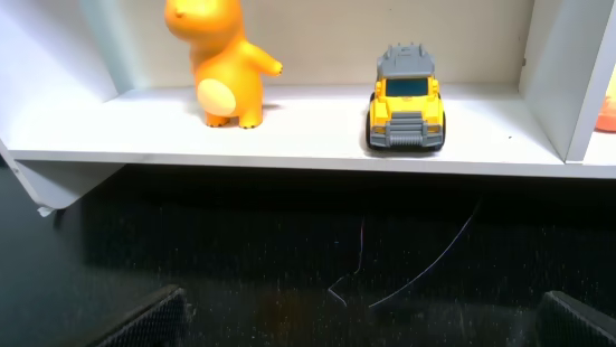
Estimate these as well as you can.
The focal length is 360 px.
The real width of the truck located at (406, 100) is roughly 53 mm.
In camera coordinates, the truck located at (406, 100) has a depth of 271 mm.
